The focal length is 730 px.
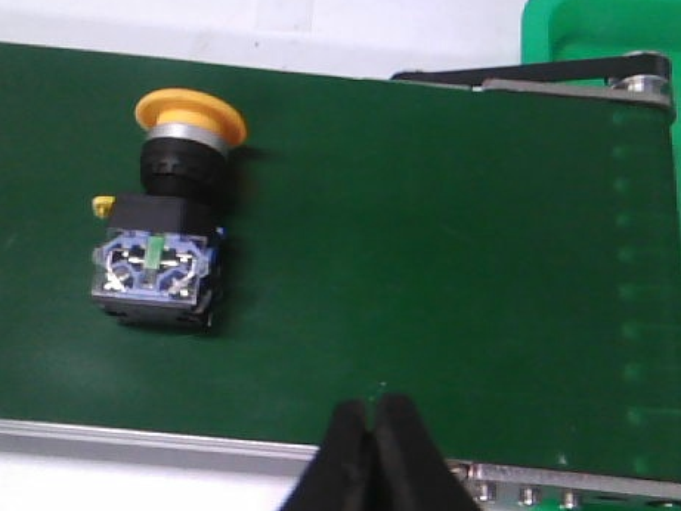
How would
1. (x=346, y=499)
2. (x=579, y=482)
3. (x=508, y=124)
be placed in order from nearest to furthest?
1. (x=346, y=499)
2. (x=579, y=482)
3. (x=508, y=124)

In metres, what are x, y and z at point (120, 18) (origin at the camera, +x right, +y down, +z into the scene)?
(-0.117, -0.127, 0.398)

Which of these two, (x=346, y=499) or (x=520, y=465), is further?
(x=520, y=465)

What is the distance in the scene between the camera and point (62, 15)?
0.40 meters

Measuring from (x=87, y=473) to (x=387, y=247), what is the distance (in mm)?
155

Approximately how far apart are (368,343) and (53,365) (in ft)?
0.35

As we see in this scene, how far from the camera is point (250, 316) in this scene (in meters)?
0.26

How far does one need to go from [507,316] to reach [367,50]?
19.4cm

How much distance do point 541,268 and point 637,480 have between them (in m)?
0.08

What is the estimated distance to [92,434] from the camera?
0.24 meters

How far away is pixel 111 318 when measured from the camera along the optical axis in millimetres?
255

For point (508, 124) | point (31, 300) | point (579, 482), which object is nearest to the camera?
point (579, 482)

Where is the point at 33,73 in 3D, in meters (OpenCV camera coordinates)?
(-0.121, -0.072, 0.296)

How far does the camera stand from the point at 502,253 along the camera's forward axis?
267 millimetres

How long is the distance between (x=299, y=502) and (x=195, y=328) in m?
0.18

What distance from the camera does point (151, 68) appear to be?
0.30 m

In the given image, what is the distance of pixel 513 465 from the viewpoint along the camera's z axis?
23.6cm

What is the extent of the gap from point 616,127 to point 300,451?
0.18 metres

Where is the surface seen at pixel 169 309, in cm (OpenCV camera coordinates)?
(-5.5, 1.7, 23.7)

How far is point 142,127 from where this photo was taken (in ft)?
0.94

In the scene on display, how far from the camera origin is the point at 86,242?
0.27m

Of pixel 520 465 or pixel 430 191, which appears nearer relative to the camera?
pixel 520 465

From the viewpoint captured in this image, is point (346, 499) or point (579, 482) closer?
point (346, 499)
